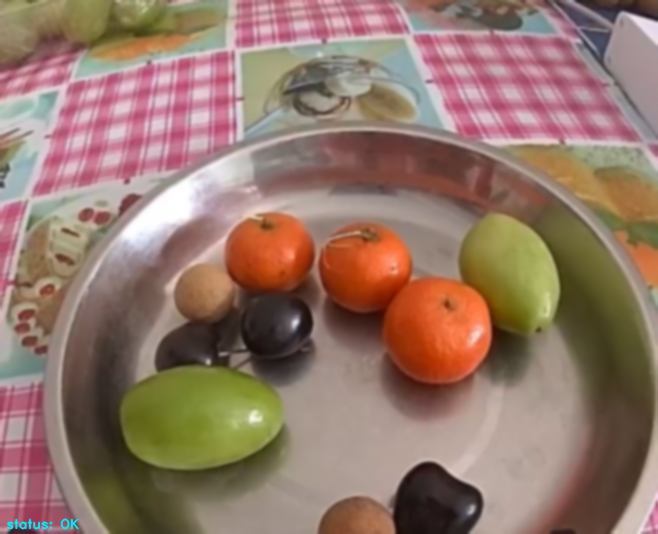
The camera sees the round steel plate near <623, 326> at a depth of 208 mm.
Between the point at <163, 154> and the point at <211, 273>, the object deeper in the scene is the point at <163, 154>.
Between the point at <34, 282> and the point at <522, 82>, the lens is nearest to the point at <34, 282>.
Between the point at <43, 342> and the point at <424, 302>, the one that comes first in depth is the point at <424, 302>.
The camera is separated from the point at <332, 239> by 225 mm.
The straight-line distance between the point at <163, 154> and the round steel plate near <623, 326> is 252 mm.
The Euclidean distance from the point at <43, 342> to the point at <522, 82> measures 322 mm.
